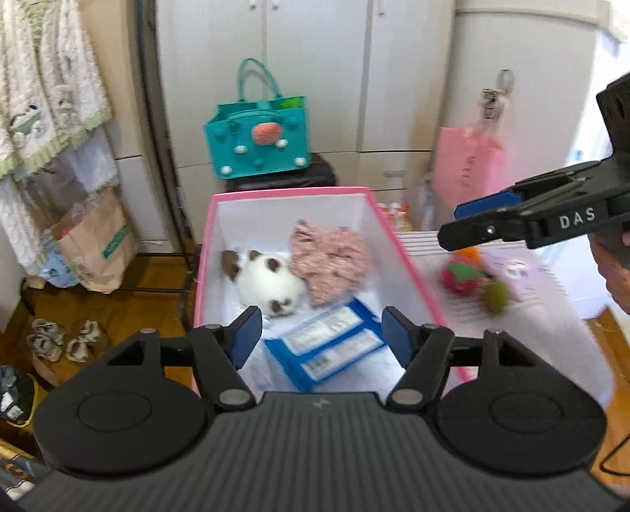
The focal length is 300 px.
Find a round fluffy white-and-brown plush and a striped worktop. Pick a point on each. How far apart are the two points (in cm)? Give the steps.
Round fluffy white-and-brown plush: pixel (272, 284), depth ≈ 31.2 cm
Striped worktop: pixel (551, 315), depth ≈ 36.0 cm
Difference in the image plane ≈ 44.1 cm
Depth difference = 36.0 - 31.2 = 4.8 cm
Distance = √(difference in the image plane² + depth difference²) = √(44.1² + 4.8²) = 44.4 cm
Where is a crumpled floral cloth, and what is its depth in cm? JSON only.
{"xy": [330, 259], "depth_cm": 34.4}
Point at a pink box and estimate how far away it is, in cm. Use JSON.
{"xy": [401, 252], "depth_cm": 30.2}
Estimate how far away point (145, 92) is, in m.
0.599
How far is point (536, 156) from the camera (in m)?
0.614
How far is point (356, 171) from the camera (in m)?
1.170
